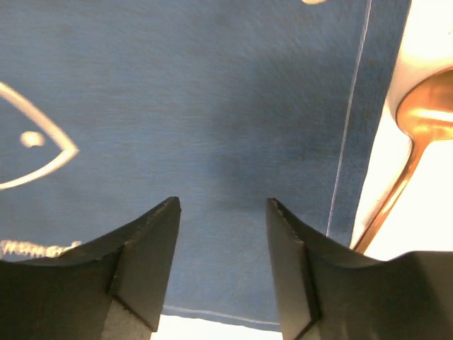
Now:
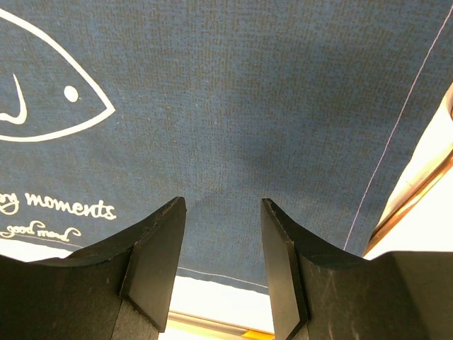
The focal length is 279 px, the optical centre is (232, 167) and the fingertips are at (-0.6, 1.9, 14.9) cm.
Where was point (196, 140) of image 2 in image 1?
[158, 173]
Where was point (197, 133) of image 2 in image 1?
[158, 166]
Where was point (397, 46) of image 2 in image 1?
[327, 62]
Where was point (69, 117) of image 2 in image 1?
[32, 162]
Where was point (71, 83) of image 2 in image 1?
[31, 129]
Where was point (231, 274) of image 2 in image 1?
[214, 309]
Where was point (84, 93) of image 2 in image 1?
[44, 136]
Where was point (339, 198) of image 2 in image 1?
[306, 219]
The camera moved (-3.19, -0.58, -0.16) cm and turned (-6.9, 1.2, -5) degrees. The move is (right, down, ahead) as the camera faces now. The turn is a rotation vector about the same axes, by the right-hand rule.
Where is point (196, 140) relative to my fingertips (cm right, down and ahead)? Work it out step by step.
In image 1: (158, 173)
Lens distortion: small
Corrected for the turn = (158, 173) rotated by (6.9, -1.2, 5) degrees = (152, 132)
Parallax in x = 152 - 196 = -44 px
Pixels from centre = 152 - 232 = -80 px
Depth = (focal length · move right - pixels from centre · move ahead) / parallax = (279 · (-3.19) - (-80) · (-0.16)) / (-44) = (-890.01 - 12.8) / (-44) = -902.81 / (-44) = 20.5 cm
Right of the camera = (x - centre x) · depth / focal length = (196 - 232) · 20.5 / 279 = -2.6 cm
Down from the camera = (y - centre y) · depth / focal length = (140 - 167) · 20.5 / 279 = -2.0 cm
From the fingertips = (right, down, depth) - fingertips = (-2.6, -2.0, 20.5) - (-0.6, 1.9, 14.9) = (-2.0, -3.9, 5.6) cm
Would the fingertips close on that exact spot? no
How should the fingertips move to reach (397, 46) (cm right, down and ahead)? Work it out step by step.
In image 1: (327, 62)
Lens distortion: small
Corrected for the turn = (327, 62) rotated by (6.9, -1.2, 5) degrees = (336, 32)
Parallax in x = 336 - 397 = -61 px
Pixels from centre = 336 - 232 = 104 px
Depth = (focal length · move right - pixels from centre · move ahead) / parallax = (279 · (-3.19) - 104 · (-0.16)) / (-61) = (-890.01 - (-16.64)) / (-61) = -873.37 / (-61) = 14.3 cm
Right of the camera ≈ 8.6 cm
Down from the camera ≈ -6.3 cm
From the fingertips = (right, down, depth) - fingertips = (8.6, -6.3, 14.3) - (-0.6, 1.9, 14.9) = (9.2, -8.2, -0.6) cm
Would the fingertips close on that exact spot? no
